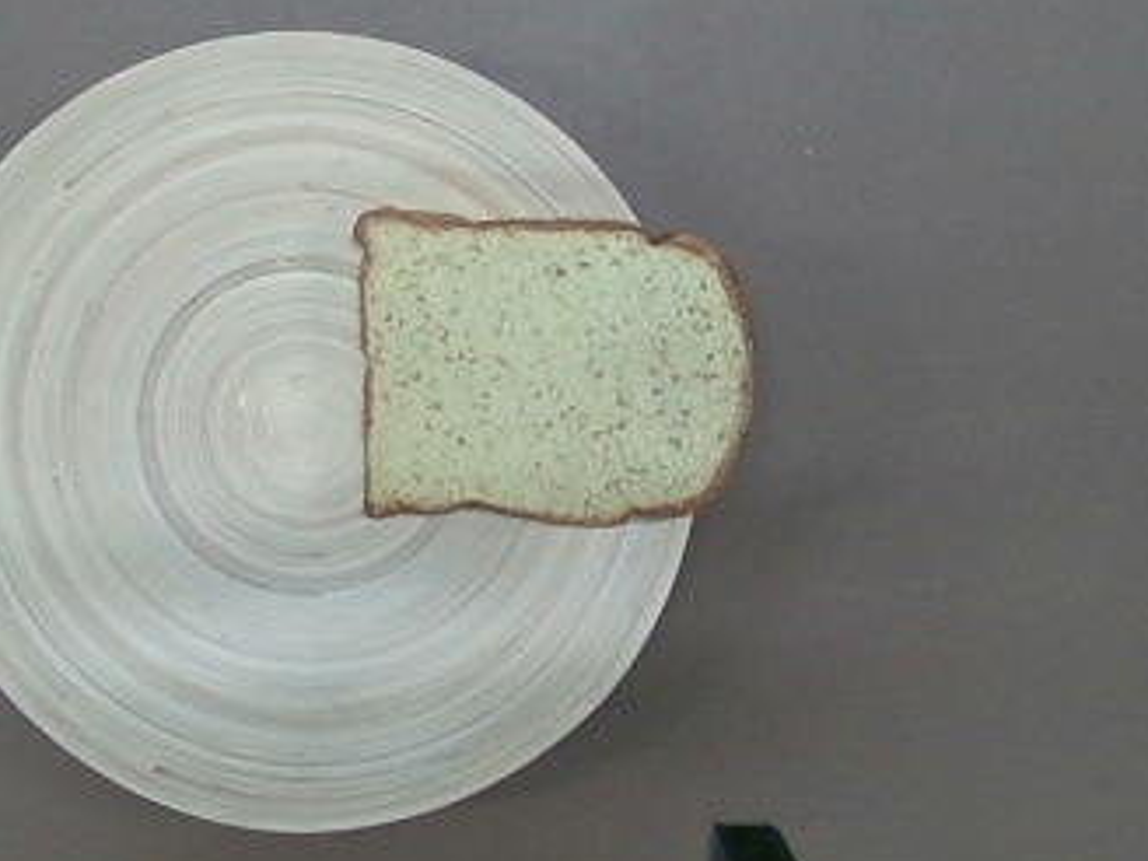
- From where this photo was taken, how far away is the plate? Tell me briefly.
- Estimated at 53.3 centimeters.
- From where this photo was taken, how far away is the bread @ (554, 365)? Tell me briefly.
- Estimated at 48.4 centimeters.
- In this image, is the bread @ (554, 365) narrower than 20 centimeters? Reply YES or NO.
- YES
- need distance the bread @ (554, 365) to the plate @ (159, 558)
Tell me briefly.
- It comes to 17.5 centimeters.
